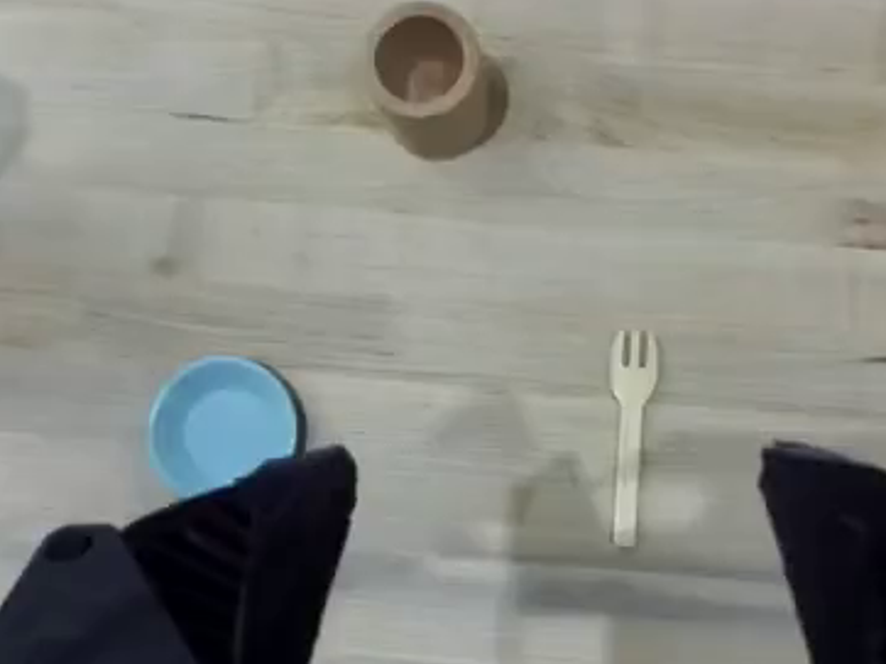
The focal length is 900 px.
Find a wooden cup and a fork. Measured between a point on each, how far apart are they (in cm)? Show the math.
Wooden cup: at (429, 69), depth ≈ 46.7 cm
Fork: at (630, 432), depth ≈ 47.1 cm
Difference across the image ≈ 21.6 cm
Depth difference = 47.1 - 46.7 = 0.4 cm
Straight-line distance = sqrt(difference across the image^2 + depth difference^2) = sqrt(21.6^2 + 0.4^2) = 21.6 cm
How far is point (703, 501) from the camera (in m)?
0.47
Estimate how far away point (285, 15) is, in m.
0.50
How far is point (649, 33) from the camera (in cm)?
49.0
